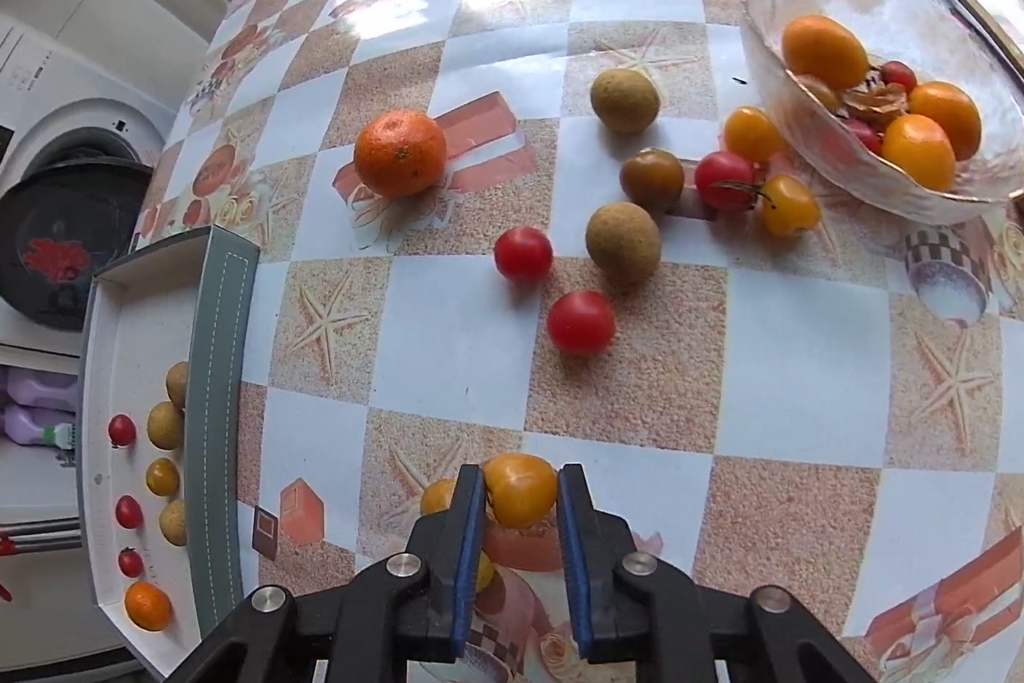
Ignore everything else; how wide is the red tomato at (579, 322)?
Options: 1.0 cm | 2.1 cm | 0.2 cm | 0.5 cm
2.1 cm
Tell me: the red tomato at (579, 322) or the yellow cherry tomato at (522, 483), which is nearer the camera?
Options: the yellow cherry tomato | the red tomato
the yellow cherry tomato
